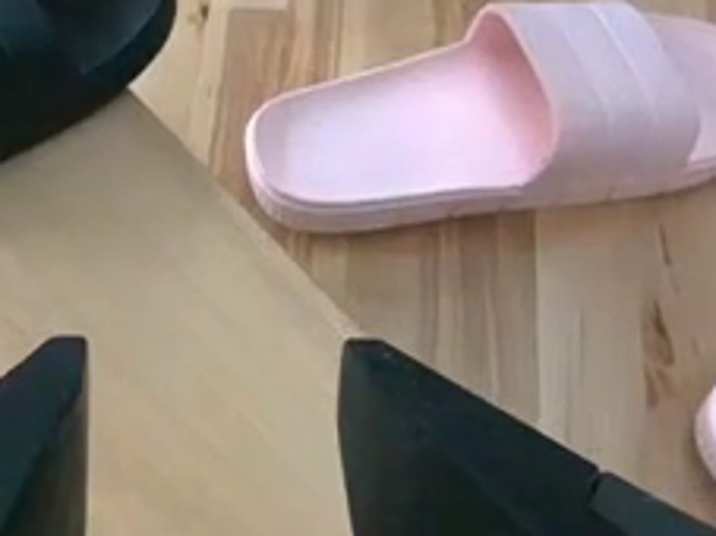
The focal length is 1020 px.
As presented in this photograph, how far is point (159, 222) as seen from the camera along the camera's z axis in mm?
351

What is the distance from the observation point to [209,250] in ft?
1.137

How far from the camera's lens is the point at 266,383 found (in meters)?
0.326

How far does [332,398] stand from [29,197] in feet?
0.430

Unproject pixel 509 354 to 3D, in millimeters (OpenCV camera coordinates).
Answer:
(65, 39, 493)

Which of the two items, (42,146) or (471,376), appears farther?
(471,376)

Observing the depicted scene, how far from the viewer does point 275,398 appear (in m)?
0.324

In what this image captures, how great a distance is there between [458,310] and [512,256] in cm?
3.9

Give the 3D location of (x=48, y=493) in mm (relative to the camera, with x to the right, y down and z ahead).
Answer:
(-23, 17, 75)

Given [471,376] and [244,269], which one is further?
[471,376]

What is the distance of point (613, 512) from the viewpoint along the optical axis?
7.4 cm

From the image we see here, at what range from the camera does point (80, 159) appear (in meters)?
0.363

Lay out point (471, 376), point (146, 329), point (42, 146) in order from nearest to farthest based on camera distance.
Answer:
point (146, 329)
point (42, 146)
point (471, 376)

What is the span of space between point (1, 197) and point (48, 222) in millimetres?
22

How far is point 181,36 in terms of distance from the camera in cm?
58.0

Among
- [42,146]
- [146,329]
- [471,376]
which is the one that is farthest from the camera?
[471,376]

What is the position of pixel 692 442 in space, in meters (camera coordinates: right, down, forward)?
(0.137, 0.073, 0.476)

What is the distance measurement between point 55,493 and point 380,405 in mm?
30

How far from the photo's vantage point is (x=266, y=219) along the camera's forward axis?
52.3 centimetres

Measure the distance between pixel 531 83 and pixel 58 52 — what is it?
0.808 feet

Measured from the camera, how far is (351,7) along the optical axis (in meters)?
0.588

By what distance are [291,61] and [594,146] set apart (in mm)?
174
